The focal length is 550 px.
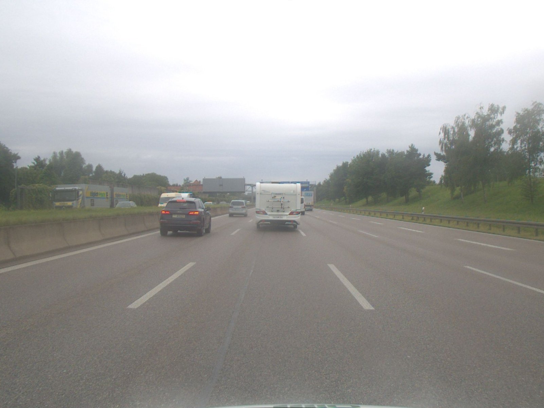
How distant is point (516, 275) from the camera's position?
1230 cm

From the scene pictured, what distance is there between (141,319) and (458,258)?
36.3 feet

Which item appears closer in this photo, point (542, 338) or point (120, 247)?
point (542, 338)

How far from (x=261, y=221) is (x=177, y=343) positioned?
2211cm

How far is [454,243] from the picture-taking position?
22.4 meters

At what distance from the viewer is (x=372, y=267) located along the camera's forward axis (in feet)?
43.3

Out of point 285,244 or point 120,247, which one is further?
point 285,244

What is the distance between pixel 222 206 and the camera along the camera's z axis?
69.2m

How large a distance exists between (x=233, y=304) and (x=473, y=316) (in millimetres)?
3485

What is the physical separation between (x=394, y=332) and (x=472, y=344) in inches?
38.1

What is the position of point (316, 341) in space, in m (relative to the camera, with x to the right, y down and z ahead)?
(0.49, 1.47, 6.16)

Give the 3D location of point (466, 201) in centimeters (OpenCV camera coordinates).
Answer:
(2631, -37, 7337)

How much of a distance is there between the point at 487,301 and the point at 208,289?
4.67 metres

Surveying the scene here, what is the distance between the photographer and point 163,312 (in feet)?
25.5

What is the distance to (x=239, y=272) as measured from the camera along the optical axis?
39.7 ft

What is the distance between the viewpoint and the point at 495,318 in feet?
24.4

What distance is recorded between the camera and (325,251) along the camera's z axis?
17793 millimetres

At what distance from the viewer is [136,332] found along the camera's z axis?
6.56 m

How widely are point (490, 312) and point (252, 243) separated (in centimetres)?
1327

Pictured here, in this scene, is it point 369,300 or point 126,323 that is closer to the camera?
point 126,323

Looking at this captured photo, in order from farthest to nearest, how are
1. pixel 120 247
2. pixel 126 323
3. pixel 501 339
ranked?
pixel 120 247 → pixel 126 323 → pixel 501 339

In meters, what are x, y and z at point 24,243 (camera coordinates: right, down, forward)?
(-6.46, 0.97, 14.51)

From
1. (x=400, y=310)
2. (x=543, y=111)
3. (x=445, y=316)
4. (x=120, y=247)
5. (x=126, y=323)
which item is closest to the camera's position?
(x=126, y=323)
